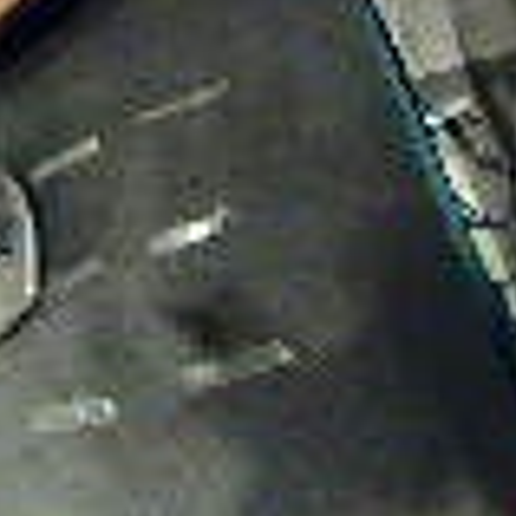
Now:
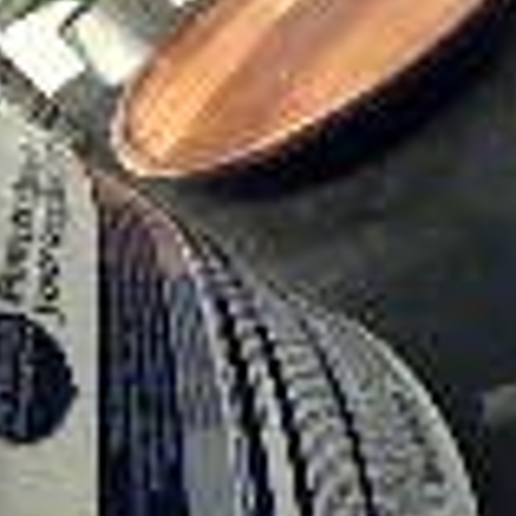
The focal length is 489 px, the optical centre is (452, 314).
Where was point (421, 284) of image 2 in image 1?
[20, 117]
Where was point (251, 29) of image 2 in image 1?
out of view
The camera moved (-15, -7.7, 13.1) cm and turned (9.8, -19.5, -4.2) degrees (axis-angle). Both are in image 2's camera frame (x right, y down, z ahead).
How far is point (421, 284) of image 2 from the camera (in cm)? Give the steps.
Same point in image 1: (20, 117)
Lens distortion: too large to triangulate
Depth ≈ 17.9 cm
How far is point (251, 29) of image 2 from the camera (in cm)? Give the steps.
Same point in image 1: out of view, so can't triangulate
Depth ≈ 25.9 cm
